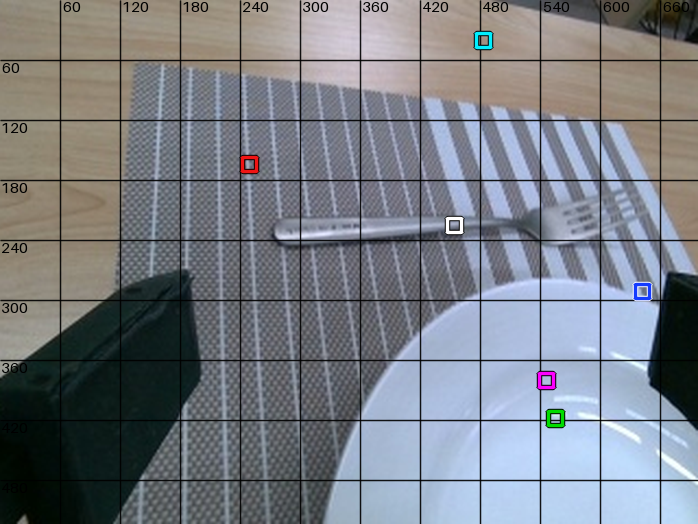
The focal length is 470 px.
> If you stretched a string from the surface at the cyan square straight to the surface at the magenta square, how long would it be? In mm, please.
242 millimetres
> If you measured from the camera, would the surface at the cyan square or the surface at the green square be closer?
the surface at the green square
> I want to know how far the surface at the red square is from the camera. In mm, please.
222 millimetres
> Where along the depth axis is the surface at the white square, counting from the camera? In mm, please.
228 millimetres
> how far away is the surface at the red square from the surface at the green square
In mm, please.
172 millimetres
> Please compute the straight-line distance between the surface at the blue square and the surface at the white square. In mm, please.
114 millimetres
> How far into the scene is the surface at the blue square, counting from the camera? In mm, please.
245 millimetres
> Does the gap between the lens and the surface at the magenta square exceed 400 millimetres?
no
